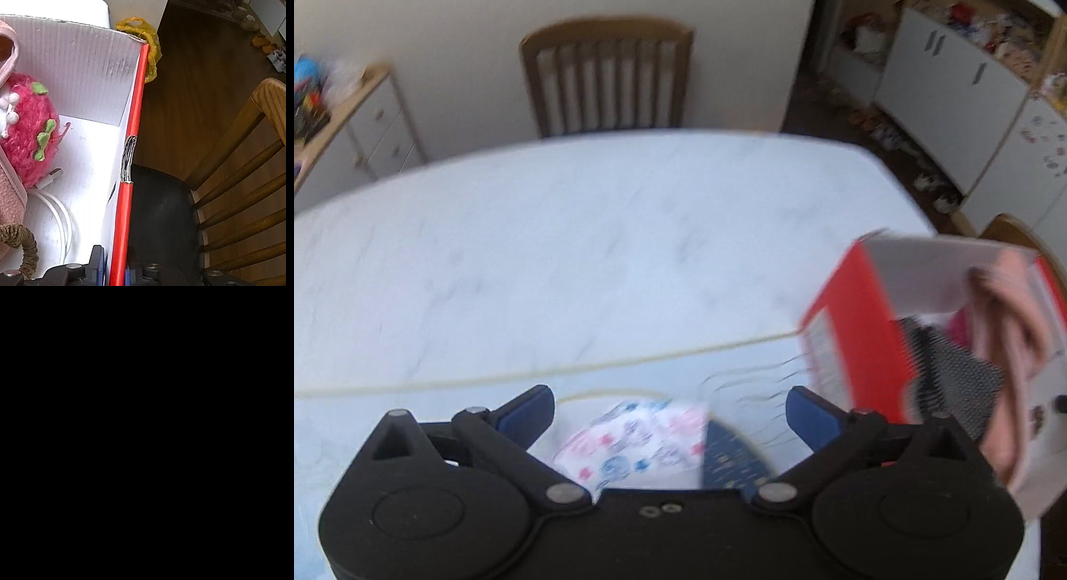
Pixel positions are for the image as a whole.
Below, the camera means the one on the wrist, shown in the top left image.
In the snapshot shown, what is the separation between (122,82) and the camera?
22.9cm

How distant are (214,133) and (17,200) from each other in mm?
1305

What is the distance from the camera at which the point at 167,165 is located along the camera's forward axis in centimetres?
120.0

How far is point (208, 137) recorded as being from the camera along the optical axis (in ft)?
4.460

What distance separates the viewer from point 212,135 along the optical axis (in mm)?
1376

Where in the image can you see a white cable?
[62,217]

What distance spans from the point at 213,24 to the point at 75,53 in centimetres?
221.1

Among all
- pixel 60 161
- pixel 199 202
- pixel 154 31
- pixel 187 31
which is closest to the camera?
pixel 60 161

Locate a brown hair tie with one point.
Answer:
(2, 239)

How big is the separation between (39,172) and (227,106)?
148.9 cm

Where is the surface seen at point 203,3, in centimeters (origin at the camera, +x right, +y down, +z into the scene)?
(56.3, -127.5, 228.1)

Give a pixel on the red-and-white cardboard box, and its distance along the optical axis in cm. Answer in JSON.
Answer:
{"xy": [77, 58], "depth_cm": 20.9}

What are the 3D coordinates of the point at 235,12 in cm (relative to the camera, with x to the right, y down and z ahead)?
(85.9, -121.5, 228.3)

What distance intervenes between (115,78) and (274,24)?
7.982 ft

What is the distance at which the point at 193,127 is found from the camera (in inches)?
54.02

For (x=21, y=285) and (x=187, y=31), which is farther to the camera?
(x=187, y=31)

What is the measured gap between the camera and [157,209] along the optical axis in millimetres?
619

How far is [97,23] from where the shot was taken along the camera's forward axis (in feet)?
1.266

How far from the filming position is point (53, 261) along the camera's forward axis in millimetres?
194

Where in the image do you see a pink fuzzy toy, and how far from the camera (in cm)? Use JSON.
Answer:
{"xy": [32, 133], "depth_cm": 16.7}

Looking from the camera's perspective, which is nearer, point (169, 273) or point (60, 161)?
point (169, 273)
